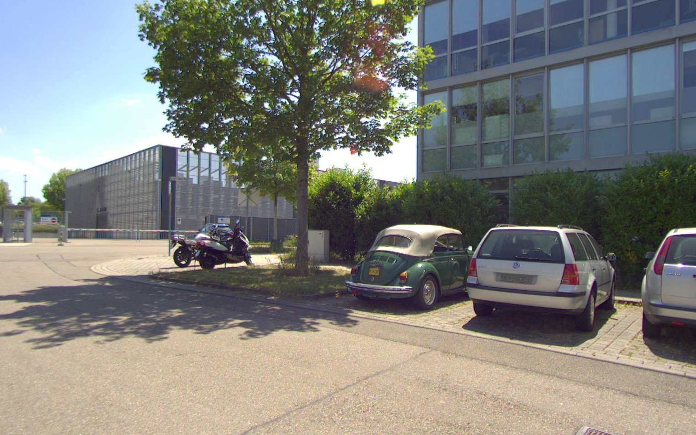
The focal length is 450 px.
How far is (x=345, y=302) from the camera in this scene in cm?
797

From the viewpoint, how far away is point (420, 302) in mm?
7850

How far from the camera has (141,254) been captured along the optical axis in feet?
53.3

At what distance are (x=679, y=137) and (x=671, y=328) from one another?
9.56 meters

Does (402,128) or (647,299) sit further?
(402,128)

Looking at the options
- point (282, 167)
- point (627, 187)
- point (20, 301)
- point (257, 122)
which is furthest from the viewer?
point (282, 167)

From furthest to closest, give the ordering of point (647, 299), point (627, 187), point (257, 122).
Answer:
point (257, 122) → point (627, 187) → point (647, 299)

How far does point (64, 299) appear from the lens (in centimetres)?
750

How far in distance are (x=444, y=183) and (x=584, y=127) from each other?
5514mm

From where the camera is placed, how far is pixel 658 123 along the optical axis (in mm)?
14069

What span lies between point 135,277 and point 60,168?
78954 millimetres

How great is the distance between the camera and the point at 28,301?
7.19 m

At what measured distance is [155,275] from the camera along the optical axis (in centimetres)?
1043

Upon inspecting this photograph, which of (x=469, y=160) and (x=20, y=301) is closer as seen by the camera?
(x=20, y=301)

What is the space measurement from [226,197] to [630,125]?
41.0 m

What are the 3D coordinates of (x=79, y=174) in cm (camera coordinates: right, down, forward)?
(-3749, -571, 6119)

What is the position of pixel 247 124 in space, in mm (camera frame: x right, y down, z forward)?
(-2494, -2210, 11054)

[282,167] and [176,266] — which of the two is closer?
[176,266]

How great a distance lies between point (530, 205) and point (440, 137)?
6.14 metres

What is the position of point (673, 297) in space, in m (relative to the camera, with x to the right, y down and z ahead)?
(3.99, 0.94, 5.64)

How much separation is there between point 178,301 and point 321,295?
2605 mm

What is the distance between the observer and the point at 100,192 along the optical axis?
180 ft

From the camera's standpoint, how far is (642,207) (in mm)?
10781
